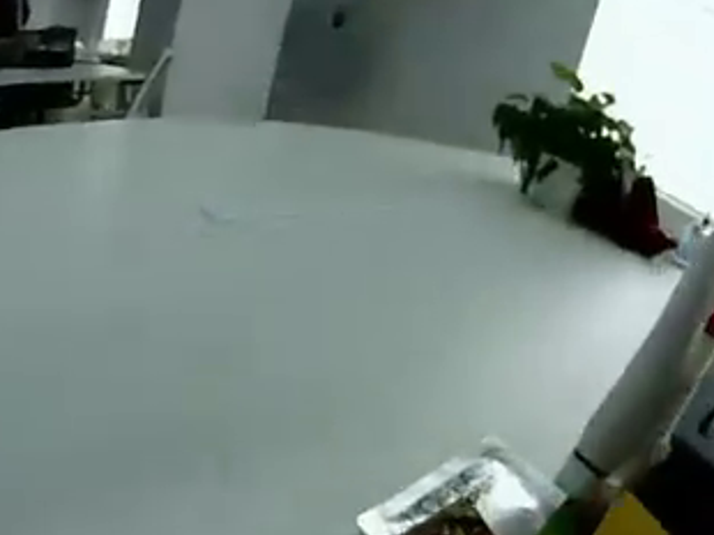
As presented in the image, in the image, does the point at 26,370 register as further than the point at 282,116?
No

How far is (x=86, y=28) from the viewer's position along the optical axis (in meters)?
4.911

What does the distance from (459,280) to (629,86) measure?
2.351m

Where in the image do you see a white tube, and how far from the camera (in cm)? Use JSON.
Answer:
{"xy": [652, 367], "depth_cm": 19.9}

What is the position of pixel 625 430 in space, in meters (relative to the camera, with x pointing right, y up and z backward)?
(0.138, -0.075, -0.211)

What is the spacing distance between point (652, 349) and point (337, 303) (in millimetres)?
239

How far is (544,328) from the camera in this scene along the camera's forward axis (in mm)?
455

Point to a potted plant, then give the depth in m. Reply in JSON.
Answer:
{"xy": [579, 137], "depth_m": 1.004}

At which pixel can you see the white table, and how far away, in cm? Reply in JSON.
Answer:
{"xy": [54, 402], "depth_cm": 21.0}

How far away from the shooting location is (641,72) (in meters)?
2.105

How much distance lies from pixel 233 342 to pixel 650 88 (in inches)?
102.46

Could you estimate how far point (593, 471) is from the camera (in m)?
0.223

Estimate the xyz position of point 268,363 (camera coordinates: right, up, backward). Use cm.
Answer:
(-5.4, -5.7, -28.9)

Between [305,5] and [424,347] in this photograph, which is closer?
[424,347]

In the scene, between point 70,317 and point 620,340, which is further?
point 620,340

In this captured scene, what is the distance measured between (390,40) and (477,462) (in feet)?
10.624

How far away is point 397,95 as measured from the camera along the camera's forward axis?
3.073 metres

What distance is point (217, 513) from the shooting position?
0.181m

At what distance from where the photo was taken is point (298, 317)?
1.139 ft

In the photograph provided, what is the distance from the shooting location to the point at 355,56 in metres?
3.224
